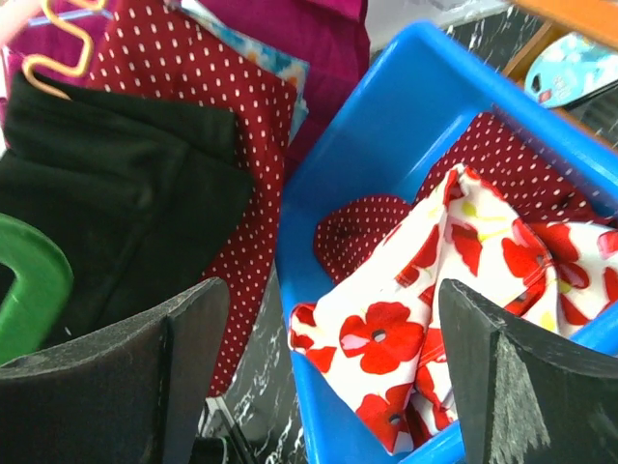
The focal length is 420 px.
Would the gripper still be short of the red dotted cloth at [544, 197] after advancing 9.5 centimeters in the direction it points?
yep
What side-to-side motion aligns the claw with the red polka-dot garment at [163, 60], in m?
left 0.141 meters
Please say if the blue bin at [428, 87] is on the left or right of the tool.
right
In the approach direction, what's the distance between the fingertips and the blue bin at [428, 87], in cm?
36.2 centimeters
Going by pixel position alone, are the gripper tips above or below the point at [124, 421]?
above
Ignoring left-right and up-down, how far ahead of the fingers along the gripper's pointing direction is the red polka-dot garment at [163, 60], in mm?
241 millimeters
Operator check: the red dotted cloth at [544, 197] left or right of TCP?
right
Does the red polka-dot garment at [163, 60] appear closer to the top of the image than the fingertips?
yep
